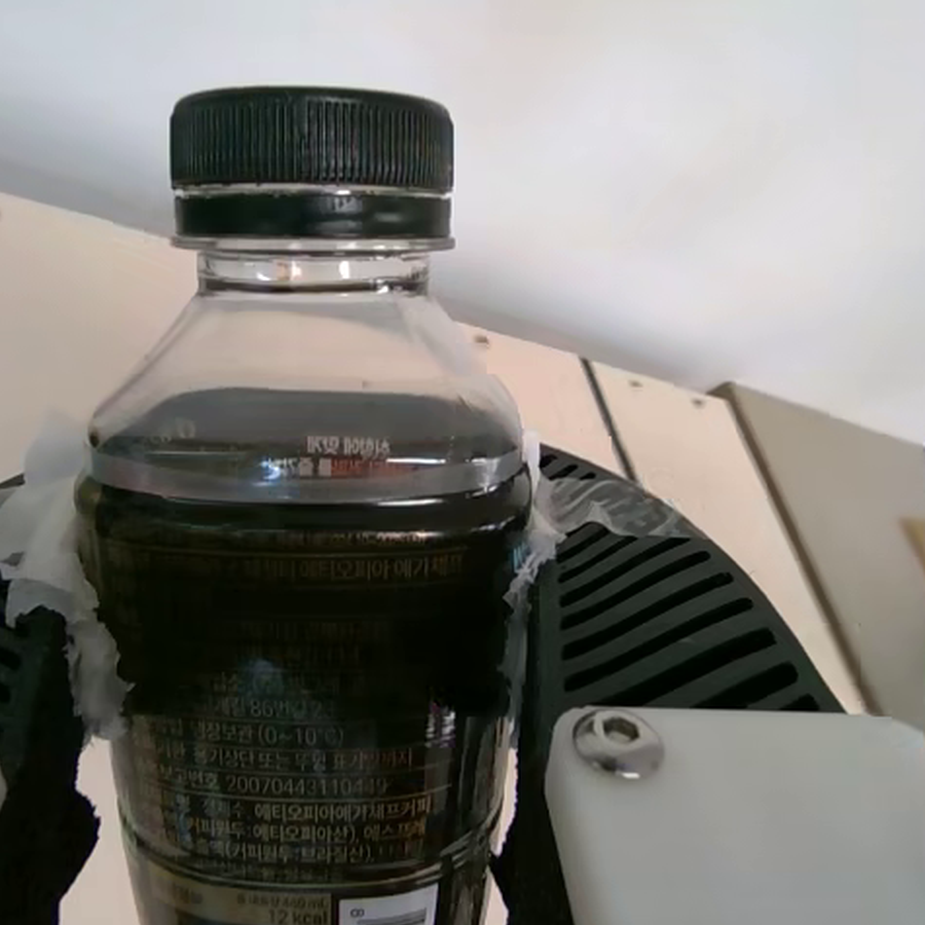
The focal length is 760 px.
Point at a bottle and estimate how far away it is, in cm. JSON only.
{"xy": [304, 491], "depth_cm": 8.6}
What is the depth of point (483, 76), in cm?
54.2
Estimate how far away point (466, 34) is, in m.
0.512
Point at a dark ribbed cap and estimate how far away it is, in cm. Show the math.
Location: (365, 141)
Edge pixels: (311, 88), (311, 236)
Span in the image = 236 − 88 = 148 px
Physical span ≈ 1.7 cm
Depth = focal length × physical span ÷ span in the image = 760 × 1.7 ÷ 148 = 8.7 cm
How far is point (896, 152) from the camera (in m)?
0.653
